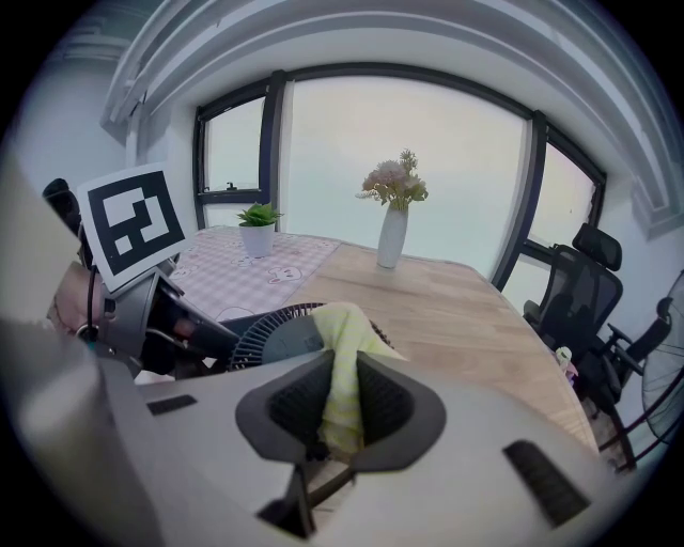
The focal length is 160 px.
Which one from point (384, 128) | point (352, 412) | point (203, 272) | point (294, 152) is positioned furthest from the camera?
point (294, 152)

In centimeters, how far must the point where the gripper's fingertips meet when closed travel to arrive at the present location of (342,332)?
1.3

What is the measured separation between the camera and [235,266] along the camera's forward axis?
40.0 centimetres

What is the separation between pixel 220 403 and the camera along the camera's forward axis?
0.041 m

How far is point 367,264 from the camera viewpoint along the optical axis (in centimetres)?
50.2

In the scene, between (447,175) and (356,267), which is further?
(447,175)

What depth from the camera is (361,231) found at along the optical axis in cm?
106.0

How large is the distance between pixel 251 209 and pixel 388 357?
502 millimetres

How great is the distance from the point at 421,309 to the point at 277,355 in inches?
11.76

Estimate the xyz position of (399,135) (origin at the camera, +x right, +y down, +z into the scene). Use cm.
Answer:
(30.9, -80.5, 73.9)

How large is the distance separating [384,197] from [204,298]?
1.687 feet

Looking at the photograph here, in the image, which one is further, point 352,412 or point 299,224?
point 299,224

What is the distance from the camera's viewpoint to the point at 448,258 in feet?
3.217

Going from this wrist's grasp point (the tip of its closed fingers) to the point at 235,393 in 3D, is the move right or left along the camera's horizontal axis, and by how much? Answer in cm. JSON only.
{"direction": "left", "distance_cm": 3.8}

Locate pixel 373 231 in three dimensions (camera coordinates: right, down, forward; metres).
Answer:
(0.184, -0.283, 1.040)

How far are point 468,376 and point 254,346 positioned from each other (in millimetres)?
284

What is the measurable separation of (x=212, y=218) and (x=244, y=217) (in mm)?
1363

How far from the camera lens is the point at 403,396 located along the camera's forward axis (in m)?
0.059

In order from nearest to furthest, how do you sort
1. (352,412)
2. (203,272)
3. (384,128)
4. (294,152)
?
(352,412)
(203,272)
(384,128)
(294,152)

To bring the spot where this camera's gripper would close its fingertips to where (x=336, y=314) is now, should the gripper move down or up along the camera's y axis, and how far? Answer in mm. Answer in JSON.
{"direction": "up", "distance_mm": 23}

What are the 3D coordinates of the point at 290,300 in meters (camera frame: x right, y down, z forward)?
(-0.109, 0.053, 0.306)

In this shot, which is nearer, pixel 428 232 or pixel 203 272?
pixel 203 272

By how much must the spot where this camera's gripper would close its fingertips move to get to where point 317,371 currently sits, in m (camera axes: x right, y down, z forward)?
(-0.009, 0.004, -0.021)

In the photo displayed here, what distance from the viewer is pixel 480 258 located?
0.913 metres

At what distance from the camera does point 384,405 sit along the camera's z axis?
71 mm

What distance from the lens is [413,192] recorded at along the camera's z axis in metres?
0.361

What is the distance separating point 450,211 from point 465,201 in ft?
0.375
